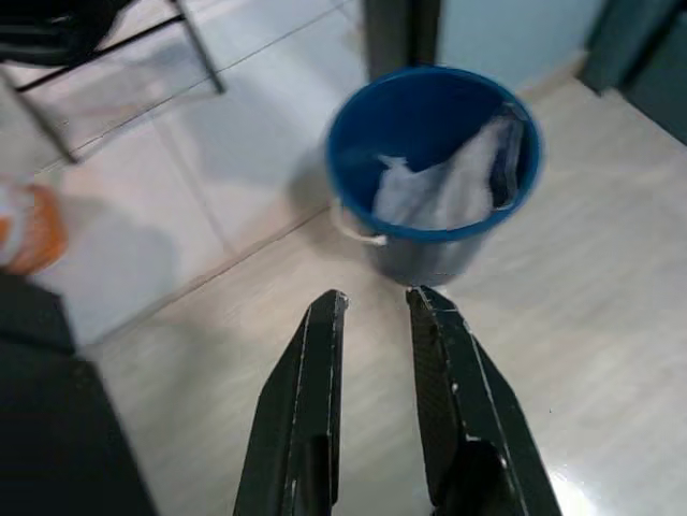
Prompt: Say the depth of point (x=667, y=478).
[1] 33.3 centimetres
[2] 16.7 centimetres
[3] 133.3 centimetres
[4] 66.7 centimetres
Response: 4

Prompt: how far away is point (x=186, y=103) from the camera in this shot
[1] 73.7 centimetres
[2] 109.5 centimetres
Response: 2

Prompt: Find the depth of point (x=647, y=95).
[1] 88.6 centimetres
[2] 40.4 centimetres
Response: 1

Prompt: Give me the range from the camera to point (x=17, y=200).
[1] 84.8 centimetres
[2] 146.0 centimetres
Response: 1

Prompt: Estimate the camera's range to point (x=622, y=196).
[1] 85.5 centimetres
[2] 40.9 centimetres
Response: 1

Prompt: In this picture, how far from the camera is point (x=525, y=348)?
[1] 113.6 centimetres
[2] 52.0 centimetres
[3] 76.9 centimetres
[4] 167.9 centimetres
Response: 3

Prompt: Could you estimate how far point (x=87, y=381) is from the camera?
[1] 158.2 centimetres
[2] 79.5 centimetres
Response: 2

